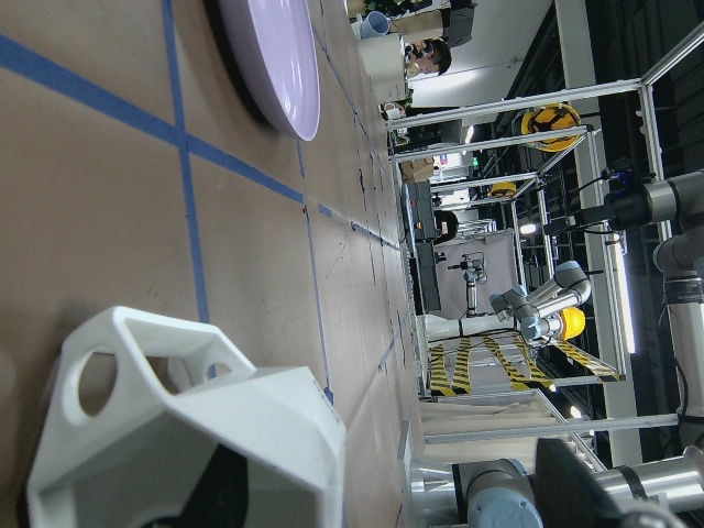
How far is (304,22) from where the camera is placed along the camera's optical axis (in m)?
0.464

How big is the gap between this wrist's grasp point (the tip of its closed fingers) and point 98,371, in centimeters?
9.7

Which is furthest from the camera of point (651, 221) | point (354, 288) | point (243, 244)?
point (651, 221)

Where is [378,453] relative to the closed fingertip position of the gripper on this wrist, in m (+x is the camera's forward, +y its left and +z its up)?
(0.563, -0.020, -0.212)

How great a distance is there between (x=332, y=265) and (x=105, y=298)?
400 millimetres

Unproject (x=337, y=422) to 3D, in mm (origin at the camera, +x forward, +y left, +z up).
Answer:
(203, 8, -64)

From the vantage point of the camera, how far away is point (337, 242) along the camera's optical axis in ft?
1.991

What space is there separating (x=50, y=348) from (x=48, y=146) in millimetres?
60

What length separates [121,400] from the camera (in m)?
0.129

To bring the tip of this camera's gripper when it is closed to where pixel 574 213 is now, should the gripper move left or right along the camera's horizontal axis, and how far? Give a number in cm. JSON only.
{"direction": "right", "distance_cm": 38.3}

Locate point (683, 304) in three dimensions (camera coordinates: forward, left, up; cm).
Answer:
(98.3, -63.3, -7.9)

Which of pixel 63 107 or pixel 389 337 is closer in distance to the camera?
pixel 63 107

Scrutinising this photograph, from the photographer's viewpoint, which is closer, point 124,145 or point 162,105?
point 124,145

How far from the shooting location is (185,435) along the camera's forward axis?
131 millimetres

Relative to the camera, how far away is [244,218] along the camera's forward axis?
0.311 meters

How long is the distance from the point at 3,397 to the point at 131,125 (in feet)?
0.373

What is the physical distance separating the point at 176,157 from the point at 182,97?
3.5cm

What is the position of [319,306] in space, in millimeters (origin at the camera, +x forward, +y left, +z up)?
(475, 35, -40)

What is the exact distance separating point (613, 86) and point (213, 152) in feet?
5.971

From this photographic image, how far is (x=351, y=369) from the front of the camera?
0.593 meters

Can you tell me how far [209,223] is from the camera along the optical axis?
0.850 feet

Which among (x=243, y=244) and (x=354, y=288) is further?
(x=354, y=288)

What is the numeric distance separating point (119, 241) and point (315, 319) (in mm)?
281

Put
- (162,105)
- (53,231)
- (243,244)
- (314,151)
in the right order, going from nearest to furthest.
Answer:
(53,231), (162,105), (243,244), (314,151)

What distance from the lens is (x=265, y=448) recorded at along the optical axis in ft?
0.420

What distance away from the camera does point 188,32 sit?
0.264m

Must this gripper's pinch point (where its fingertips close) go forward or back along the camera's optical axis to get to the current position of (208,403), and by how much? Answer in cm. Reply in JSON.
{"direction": "back", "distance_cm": 2.9}
